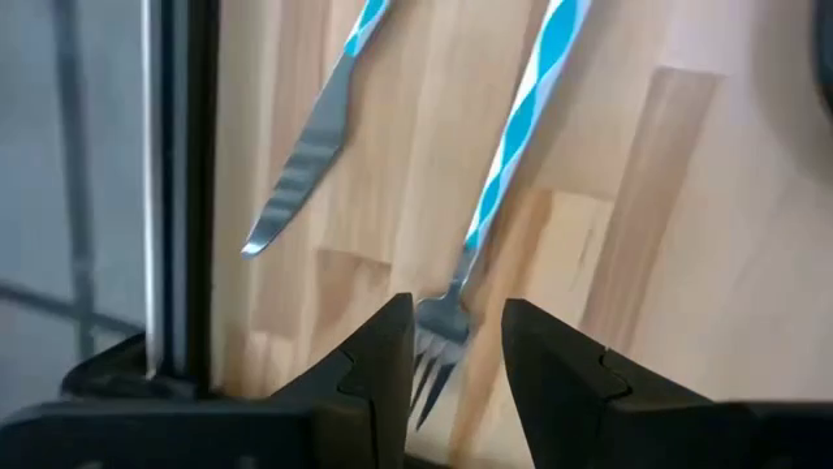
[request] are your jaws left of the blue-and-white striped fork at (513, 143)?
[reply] Yes.
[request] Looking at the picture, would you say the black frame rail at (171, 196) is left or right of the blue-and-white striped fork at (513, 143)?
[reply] Left.
